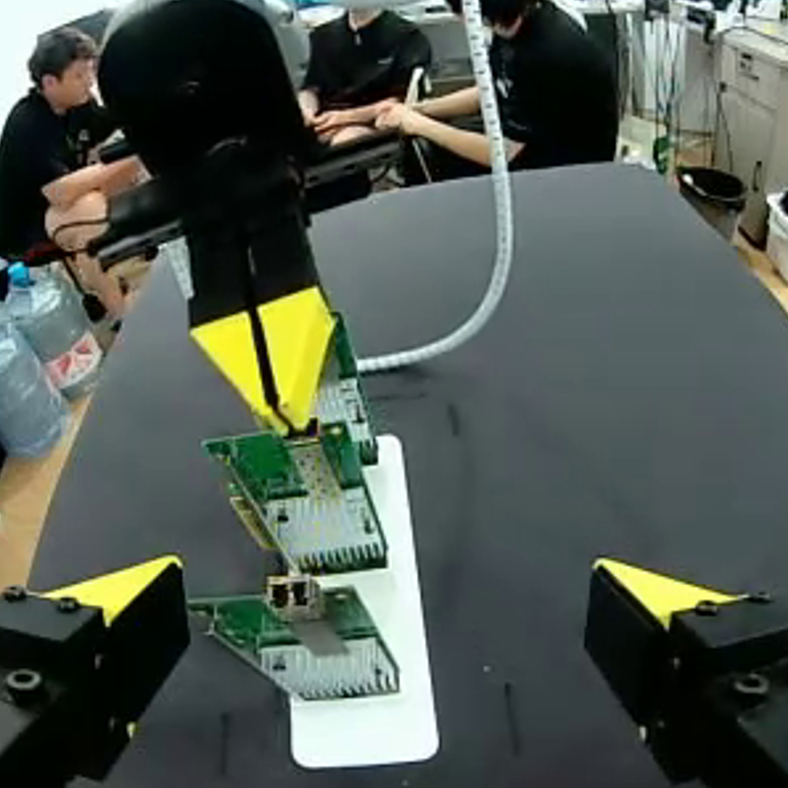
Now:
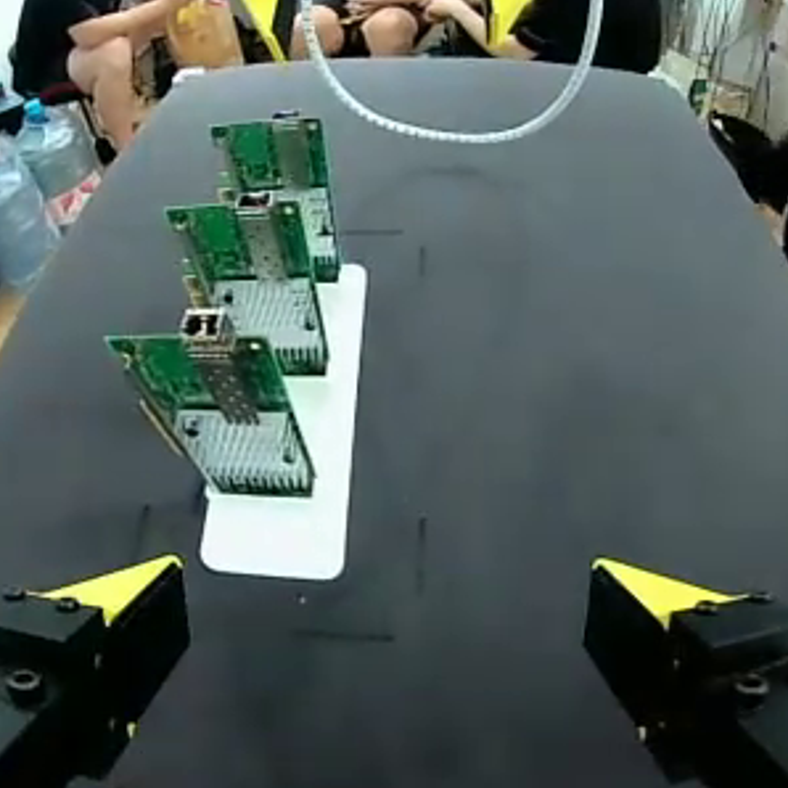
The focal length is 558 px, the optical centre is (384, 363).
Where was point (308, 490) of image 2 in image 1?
[395, 688]
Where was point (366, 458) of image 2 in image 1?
[437, 627]
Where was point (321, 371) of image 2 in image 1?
[382, 563]
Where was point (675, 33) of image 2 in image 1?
[627, 95]
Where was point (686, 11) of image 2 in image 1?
[632, 70]
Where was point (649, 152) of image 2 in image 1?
[645, 248]
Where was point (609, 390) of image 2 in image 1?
[661, 514]
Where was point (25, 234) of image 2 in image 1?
[27, 400]
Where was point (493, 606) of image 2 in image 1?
[590, 751]
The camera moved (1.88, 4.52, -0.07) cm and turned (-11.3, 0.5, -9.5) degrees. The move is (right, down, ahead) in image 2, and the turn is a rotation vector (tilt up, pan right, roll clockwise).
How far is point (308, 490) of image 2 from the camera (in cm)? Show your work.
Same point in image 1: (395, 688)
Lens distortion: too large to triangulate
Depth ≈ 26.7 cm
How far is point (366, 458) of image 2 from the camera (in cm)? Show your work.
Same point in image 1: (437, 627)
Lens distortion: too large to triangulate
Depth ≈ 32.3 cm
